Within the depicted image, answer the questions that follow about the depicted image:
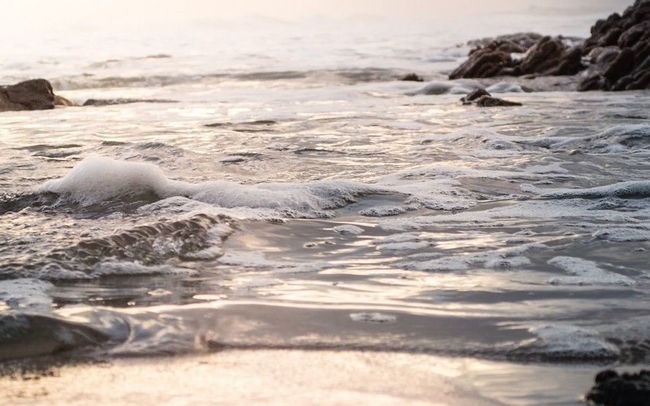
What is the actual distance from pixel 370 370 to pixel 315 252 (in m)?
1.45

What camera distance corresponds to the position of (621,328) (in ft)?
8.78

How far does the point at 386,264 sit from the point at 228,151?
3687 mm

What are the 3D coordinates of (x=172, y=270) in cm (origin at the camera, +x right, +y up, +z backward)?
(-52, -23, -340)

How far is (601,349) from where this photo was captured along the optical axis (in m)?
2.49

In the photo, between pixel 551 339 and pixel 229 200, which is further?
pixel 229 200

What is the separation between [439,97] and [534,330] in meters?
11.4

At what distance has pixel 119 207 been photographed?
4.60m

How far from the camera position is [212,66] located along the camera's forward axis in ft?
73.8

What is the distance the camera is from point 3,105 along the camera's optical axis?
1160 cm

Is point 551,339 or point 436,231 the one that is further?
point 436,231

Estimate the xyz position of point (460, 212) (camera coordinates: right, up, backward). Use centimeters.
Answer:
(62, -4, -458)

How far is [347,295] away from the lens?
308 centimetres

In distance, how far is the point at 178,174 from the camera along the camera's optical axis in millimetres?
5934

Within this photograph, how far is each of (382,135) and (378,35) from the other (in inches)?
1401

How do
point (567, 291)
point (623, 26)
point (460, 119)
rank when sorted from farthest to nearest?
point (623, 26)
point (460, 119)
point (567, 291)

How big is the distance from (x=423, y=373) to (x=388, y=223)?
2.03m

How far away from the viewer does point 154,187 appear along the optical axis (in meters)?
4.90

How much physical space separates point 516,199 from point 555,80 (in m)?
12.3

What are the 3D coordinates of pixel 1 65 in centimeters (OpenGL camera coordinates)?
(-767, 327, -2383)

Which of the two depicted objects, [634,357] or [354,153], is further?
[354,153]

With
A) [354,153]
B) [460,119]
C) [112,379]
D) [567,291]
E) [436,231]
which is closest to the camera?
[112,379]

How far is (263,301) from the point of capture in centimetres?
299
